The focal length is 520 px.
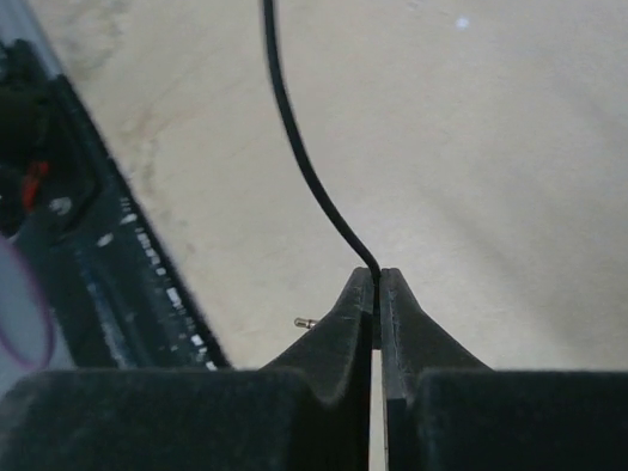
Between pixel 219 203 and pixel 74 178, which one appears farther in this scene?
pixel 74 178

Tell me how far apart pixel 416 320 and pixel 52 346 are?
398mm

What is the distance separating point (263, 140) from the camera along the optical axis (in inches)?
12.76

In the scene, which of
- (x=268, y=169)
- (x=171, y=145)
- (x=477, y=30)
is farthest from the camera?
(x=171, y=145)

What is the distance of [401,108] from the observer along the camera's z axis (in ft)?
0.881

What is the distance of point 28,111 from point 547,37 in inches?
15.31

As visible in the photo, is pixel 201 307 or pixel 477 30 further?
pixel 201 307

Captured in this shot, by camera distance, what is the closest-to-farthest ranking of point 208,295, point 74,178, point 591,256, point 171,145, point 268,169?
point 591,256
point 268,169
point 208,295
point 171,145
point 74,178

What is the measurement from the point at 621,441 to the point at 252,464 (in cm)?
2.3

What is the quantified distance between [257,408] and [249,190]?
0.298 m

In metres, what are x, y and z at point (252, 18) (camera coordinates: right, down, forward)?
(-0.039, -0.140, 0.340)

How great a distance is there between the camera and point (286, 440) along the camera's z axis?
0.034 metres

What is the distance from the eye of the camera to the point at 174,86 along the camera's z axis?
380mm

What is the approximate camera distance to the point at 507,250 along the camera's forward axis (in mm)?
229

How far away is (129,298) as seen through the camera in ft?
1.246

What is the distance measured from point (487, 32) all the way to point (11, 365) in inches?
17.39

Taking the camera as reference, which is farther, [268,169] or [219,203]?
[219,203]

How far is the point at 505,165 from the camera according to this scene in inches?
9.15

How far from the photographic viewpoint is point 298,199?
0.305 metres

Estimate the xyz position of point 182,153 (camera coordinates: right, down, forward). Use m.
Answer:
(-0.088, -0.056, 0.368)

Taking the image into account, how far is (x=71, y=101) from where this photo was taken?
0.453 meters

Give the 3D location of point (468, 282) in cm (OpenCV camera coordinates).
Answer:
(7.3, 2.2, 23.9)

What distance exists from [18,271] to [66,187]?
0.093 metres
